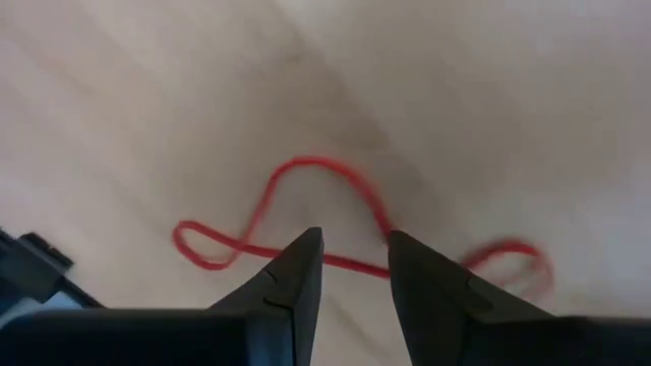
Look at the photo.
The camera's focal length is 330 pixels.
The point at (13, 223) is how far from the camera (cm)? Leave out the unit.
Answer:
16.2
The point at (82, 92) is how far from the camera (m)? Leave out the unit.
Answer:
0.111
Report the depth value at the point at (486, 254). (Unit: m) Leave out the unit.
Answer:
0.104
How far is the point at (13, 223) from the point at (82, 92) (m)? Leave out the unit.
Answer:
0.103
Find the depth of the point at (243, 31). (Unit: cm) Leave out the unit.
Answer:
8.8
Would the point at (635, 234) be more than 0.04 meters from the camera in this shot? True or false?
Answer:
true
